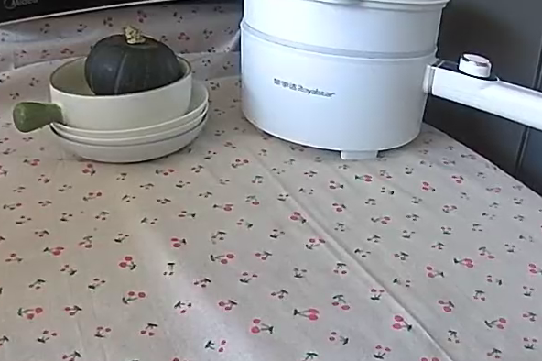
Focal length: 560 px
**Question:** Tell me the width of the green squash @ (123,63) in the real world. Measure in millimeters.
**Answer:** 92 mm

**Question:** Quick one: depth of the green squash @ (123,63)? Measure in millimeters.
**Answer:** 549 mm

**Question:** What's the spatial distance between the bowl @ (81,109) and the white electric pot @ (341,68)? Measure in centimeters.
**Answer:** 25.8 cm

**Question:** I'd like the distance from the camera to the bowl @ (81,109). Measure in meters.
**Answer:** 0.536 m

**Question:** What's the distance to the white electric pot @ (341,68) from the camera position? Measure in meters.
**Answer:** 0.530 m

